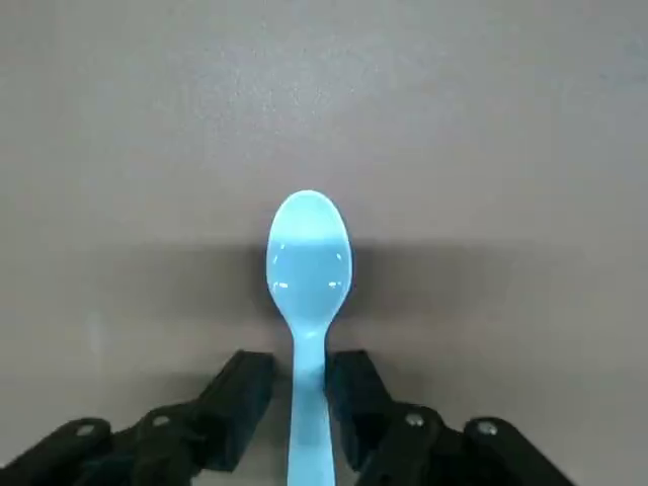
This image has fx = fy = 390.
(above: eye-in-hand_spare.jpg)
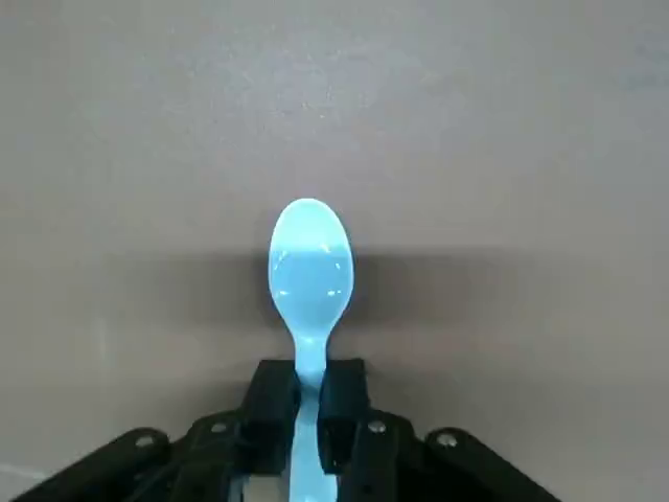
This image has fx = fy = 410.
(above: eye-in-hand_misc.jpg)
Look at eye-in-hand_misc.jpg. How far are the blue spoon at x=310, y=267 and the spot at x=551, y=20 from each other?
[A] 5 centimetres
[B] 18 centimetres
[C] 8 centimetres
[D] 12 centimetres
D

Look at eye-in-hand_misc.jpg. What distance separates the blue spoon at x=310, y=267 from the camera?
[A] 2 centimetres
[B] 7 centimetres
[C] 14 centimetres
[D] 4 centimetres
C

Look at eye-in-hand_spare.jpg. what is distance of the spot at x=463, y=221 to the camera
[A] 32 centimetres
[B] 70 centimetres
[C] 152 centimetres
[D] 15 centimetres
D

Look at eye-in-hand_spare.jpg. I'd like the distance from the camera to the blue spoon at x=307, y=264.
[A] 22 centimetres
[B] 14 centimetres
B

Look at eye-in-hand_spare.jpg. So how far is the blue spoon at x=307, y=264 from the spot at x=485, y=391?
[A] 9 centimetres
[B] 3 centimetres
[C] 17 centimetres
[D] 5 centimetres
A

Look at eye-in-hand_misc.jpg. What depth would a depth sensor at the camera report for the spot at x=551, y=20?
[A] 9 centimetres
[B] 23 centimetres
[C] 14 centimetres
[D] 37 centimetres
C

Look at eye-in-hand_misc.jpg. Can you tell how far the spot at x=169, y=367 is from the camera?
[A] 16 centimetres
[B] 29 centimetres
A

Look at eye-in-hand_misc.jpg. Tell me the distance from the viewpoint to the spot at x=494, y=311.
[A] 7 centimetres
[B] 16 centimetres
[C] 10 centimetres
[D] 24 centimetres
B

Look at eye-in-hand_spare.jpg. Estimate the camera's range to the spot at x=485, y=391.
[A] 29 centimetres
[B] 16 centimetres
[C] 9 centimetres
B

